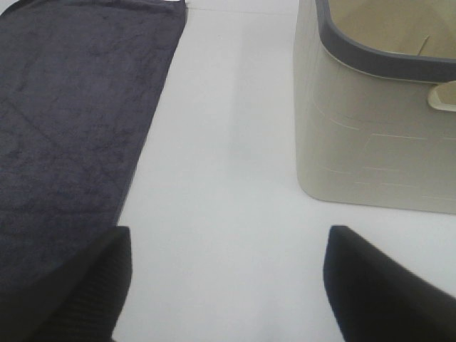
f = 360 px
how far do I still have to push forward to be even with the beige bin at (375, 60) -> About 0.157 metres.
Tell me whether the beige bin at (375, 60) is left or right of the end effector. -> Right for the beige bin at (375, 60).
